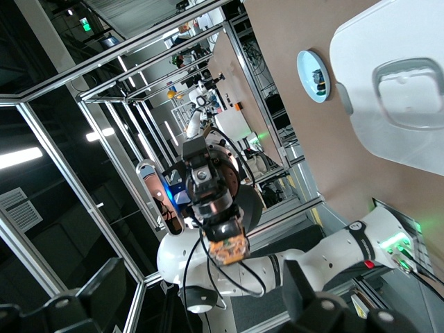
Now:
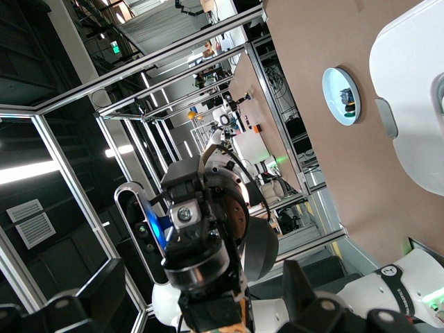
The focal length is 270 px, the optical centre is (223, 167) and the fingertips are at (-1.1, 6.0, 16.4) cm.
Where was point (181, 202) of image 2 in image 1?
[198, 167]
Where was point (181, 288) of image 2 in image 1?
[204, 216]
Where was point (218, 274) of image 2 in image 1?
[226, 207]
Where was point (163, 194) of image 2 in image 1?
[173, 167]
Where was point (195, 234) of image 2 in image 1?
[209, 186]
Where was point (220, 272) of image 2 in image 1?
[227, 207]
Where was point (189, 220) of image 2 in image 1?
[204, 178]
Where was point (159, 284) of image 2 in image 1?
[172, 234]
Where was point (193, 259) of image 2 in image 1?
[211, 199]
